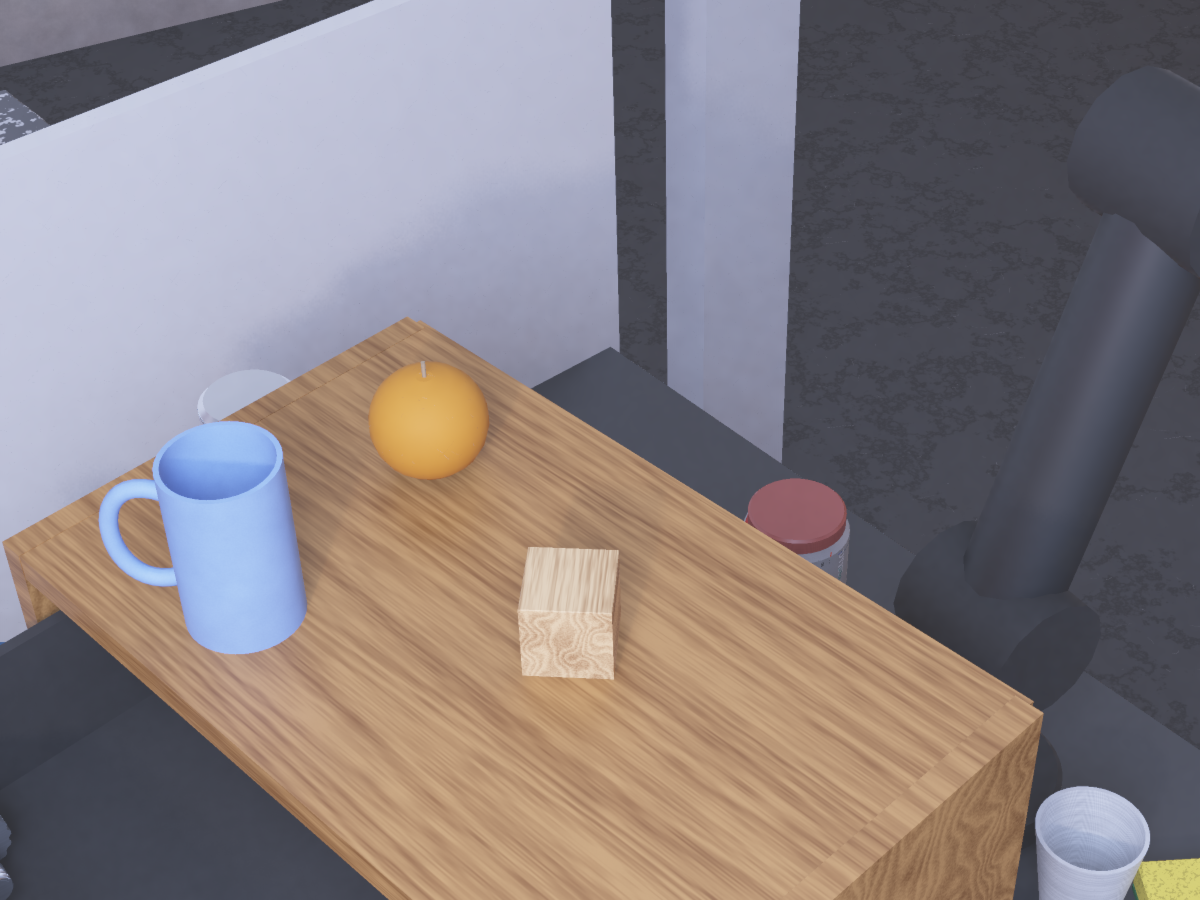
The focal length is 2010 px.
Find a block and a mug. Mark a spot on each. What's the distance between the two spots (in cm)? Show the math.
Block: at (570, 613), depth ≈ 102.2 cm
Mug: at (221, 539), depth ≈ 102.0 cm
Gap in the image plane ≈ 18.1 cm
Depth gap = 102.2 - 102.0 = 0.2 cm
Total distance = √(gap in the image plane² + depth gap²) = √(18.1² + 0.2²) = 18.1 cm
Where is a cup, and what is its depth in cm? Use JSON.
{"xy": [1089, 844], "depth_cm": 146.6}
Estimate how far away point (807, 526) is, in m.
1.574
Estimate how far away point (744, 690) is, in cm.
104.2
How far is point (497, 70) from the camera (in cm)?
172.4
